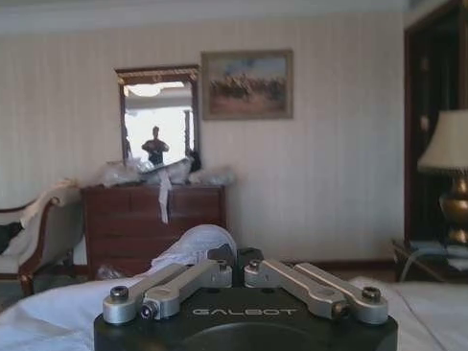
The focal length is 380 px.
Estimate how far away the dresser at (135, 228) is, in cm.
312.0
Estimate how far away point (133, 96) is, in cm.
340.9
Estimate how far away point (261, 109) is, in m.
3.384
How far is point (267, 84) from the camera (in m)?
3.362
